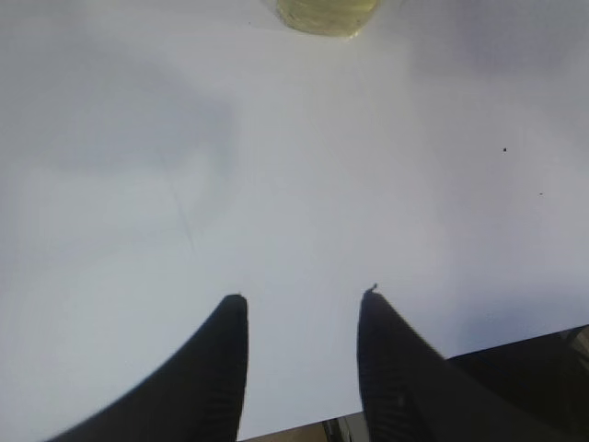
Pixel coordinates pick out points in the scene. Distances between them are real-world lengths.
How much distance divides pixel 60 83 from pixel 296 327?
0.739 feet

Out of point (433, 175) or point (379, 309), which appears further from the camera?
point (433, 175)

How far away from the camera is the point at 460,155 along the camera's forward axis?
1.020 ft

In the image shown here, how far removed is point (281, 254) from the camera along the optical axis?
1.030ft

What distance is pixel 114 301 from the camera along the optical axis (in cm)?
31.2

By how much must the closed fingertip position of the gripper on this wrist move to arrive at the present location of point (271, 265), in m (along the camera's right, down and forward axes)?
(-0.018, 0.009, 0.194)

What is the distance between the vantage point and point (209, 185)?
305 mm

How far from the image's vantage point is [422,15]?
0.974 feet

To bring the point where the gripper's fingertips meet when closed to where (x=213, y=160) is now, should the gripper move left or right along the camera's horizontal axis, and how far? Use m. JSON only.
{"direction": "left", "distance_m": 0.057}

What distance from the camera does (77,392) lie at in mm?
320

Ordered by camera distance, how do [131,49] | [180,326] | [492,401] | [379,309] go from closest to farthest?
[492,401] → [379,309] → [131,49] → [180,326]

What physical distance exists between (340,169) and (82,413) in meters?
0.250

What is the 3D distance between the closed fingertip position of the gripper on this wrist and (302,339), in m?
0.213

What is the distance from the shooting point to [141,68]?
0.959 ft

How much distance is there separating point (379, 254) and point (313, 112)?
0.108 metres

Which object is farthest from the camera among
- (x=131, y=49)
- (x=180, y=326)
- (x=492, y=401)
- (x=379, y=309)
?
(x=180, y=326)

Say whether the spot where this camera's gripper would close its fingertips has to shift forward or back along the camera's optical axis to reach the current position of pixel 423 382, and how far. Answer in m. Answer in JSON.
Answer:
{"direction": "back", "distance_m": 0.043}

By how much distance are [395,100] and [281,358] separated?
0.645 ft

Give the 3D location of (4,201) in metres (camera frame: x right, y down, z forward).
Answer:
(-0.191, -0.003, 0.300)

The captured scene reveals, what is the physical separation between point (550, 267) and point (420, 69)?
0.554 ft

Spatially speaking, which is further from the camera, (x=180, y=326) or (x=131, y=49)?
(x=180, y=326)

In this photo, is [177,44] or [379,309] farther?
[177,44]

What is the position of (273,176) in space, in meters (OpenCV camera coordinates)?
(-0.014, -0.020, 0.306)

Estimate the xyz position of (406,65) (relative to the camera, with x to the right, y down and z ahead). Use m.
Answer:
(0.074, -0.093, 0.301)

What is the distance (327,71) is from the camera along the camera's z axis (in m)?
0.299

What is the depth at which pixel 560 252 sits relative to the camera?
325 millimetres

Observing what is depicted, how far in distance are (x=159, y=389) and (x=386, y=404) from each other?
44 millimetres
